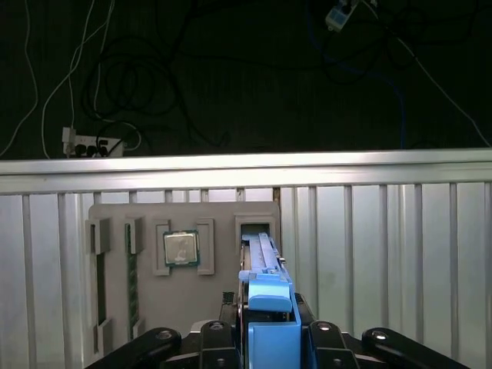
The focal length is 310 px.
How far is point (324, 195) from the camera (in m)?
0.339
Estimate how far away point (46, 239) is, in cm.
33.6
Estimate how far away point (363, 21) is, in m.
1.161
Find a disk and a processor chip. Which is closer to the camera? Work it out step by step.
Disk: at (264, 297), depth ≈ 13.1 cm
Processor chip: at (181, 249), depth ≈ 31.8 cm
Comparison: 13.1 < 31.8
Answer: disk
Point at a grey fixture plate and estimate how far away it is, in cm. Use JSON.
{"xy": [222, 222], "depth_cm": 32.9}
